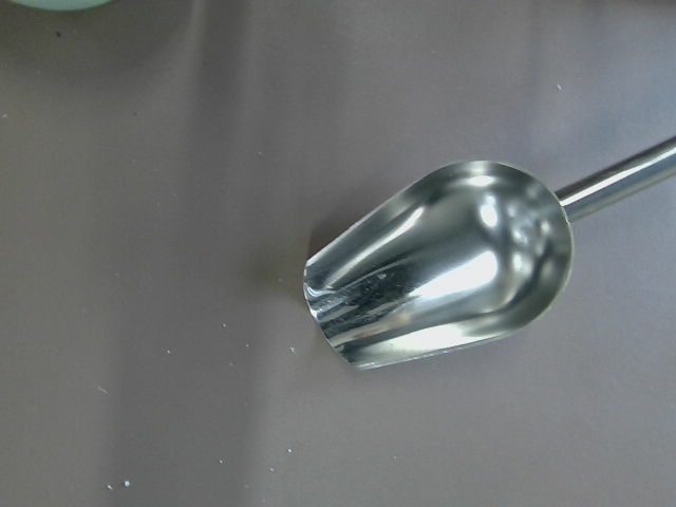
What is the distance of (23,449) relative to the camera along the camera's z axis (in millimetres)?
297

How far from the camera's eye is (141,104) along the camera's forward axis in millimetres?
288

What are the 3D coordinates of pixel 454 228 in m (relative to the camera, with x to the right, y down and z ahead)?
(0.063, -0.013, 0.267)

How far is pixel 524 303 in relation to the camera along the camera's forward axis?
0.866 ft

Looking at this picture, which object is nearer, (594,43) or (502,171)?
(502,171)

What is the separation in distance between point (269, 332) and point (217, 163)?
0.347 feet

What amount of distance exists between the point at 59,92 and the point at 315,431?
0.253 m

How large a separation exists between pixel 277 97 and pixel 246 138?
0.030m

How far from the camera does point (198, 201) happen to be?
0.291 meters

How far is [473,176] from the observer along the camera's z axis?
0.844ft

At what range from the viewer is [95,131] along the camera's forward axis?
0.289 m

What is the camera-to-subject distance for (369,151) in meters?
0.290

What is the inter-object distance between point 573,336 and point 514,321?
5.6cm

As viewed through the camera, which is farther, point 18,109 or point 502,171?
point 18,109

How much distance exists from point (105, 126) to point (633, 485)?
38.8 centimetres

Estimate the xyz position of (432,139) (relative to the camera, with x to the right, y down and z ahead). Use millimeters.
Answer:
(55, -67, 290)

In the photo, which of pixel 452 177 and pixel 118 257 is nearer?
pixel 452 177

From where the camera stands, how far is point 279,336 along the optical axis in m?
0.295

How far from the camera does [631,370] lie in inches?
11.68

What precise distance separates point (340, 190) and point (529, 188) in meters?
0.105

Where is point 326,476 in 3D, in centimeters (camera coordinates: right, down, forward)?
(-0.8, 13.8, 29.9)
